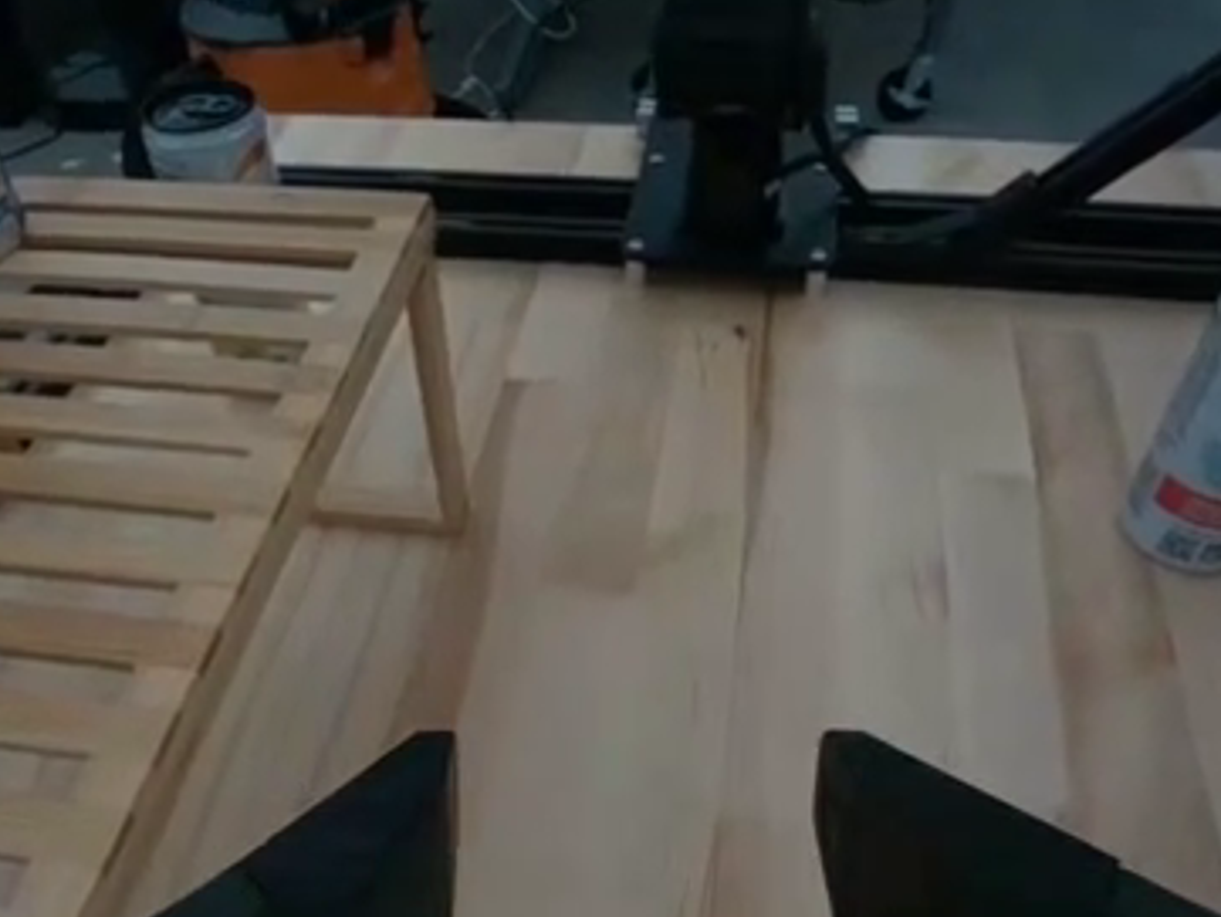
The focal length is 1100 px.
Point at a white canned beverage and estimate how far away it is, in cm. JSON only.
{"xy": [204, 133], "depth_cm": 49.6}
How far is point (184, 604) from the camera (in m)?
0.281
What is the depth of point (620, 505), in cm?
53.7
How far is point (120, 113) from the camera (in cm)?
275.3
